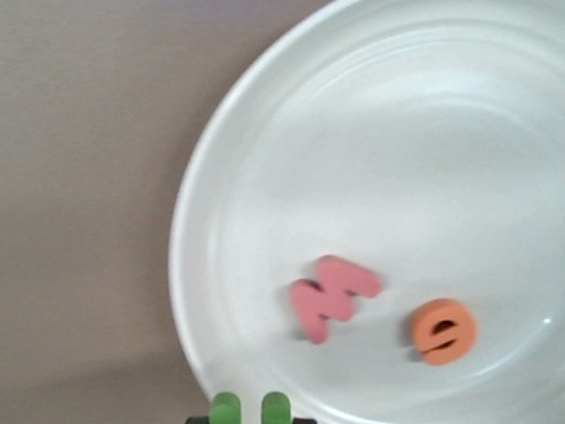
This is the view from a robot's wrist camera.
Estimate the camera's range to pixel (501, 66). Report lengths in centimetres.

Roughly 19 cm

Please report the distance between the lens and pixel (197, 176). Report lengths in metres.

Roughly 0.18 m

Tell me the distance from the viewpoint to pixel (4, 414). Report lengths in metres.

Roughly 0.22 m

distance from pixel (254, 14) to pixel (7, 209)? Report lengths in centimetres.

Roughly 11 cm

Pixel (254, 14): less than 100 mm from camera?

No

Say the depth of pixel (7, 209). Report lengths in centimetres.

Roughly 20 cm

